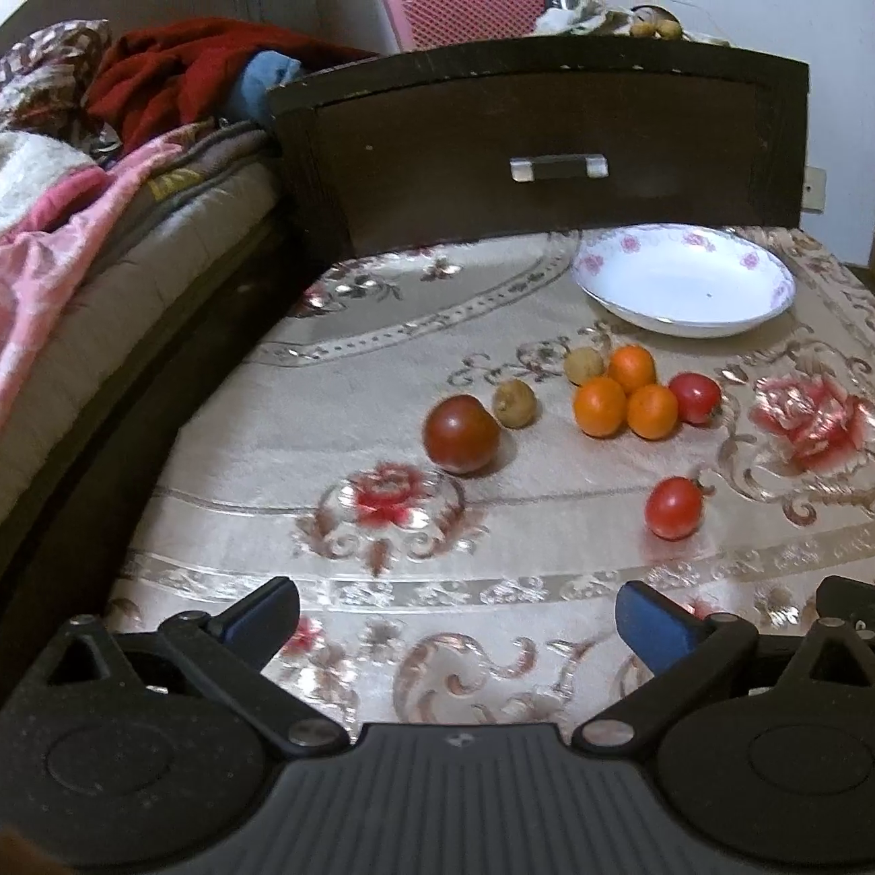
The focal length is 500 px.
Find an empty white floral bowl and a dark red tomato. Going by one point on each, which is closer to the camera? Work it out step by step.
Empty white floral bowl: at (684, 278), depth ≈ 37.1 cm
Dark red tomato: at (462, 435), depth ≈ 25.5 cm
Depths: 25.5 < 37.1
Closer: dark red tomato
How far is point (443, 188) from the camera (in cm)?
43.8
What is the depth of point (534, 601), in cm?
21.6
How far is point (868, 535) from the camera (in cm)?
19.3
